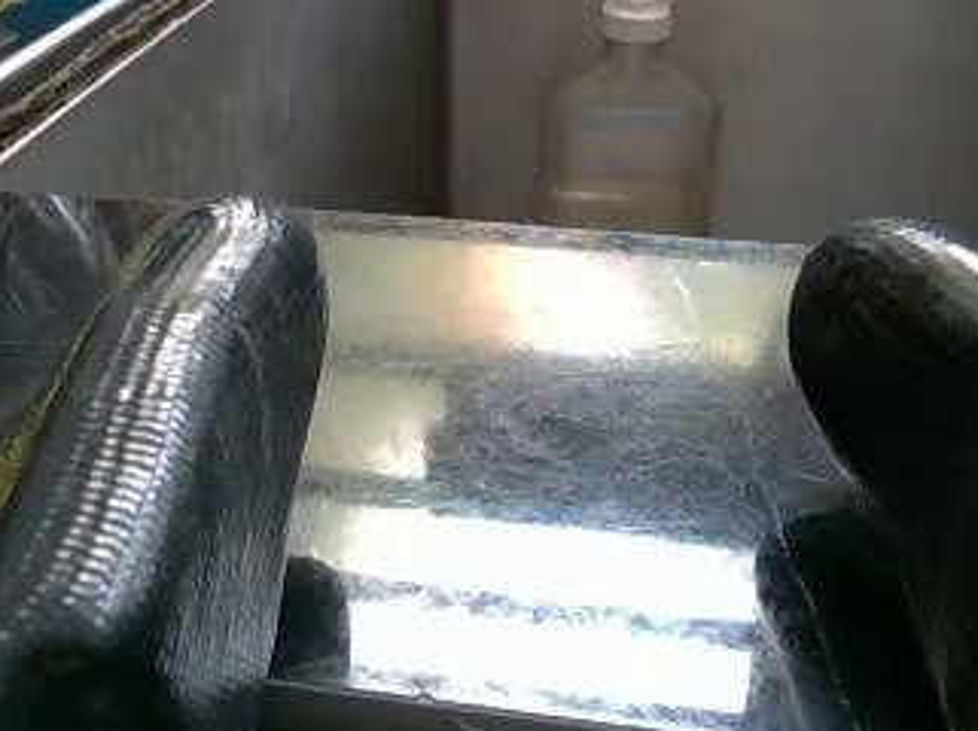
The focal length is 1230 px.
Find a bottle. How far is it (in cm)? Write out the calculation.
Location: (629, 129)
Endpoints: (548, 101), (713, 111)
Apparent span = √((713 − 548)² + (111 − 101)²) = 165 px
Actual span ≈ 7.2 cm
Depth = focal length × actual span ÷ apparent span = 1230 × 7.2 ÷ 165 = 53.7 cm
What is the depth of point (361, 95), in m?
0.442
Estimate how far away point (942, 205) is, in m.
0.590
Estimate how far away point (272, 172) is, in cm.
34.8
